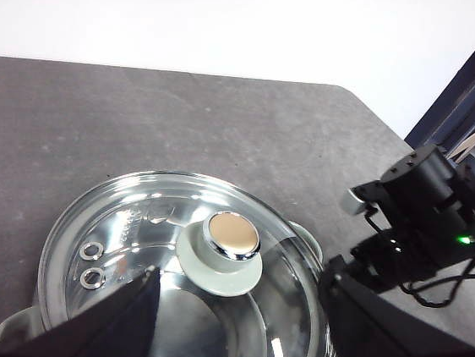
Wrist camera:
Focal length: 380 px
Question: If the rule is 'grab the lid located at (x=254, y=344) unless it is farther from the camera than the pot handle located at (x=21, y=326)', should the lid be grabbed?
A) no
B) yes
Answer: A) no

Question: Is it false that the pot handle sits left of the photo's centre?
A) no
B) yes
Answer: A) no

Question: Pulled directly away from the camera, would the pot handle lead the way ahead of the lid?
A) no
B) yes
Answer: A) no

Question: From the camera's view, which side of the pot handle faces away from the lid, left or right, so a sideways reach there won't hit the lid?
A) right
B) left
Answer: B) left

